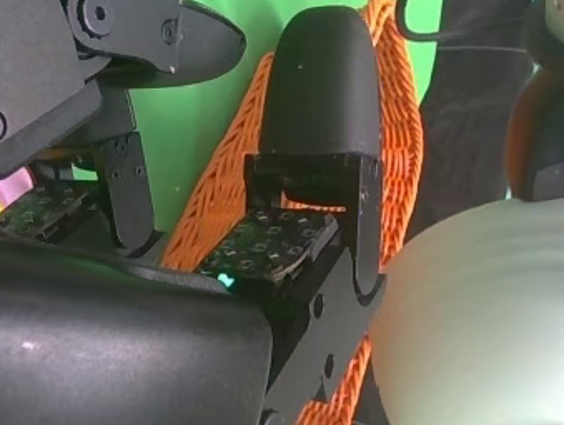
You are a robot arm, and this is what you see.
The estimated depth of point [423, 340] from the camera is 31 centimeters.
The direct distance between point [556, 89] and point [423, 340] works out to 13 centimeters.
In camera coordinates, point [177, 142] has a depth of 36 centimeters.
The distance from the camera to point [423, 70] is 75 centimeters.
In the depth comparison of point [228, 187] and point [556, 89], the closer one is point [556, 89].
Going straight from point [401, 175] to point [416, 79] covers 26 centimeters.
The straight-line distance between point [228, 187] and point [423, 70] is 46 centimeters.
